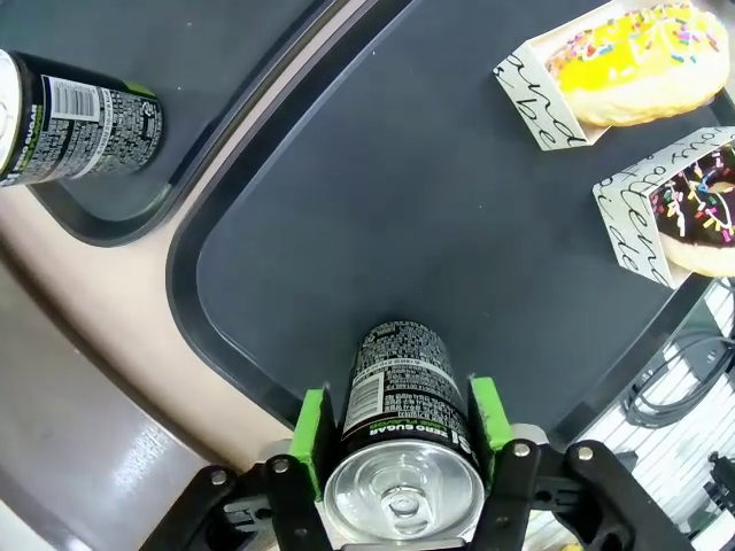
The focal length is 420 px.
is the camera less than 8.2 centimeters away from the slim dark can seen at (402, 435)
no
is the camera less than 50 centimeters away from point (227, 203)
yes
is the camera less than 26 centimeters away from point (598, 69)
yes
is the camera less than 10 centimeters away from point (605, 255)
no
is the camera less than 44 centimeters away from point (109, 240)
yes
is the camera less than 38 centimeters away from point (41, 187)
yes
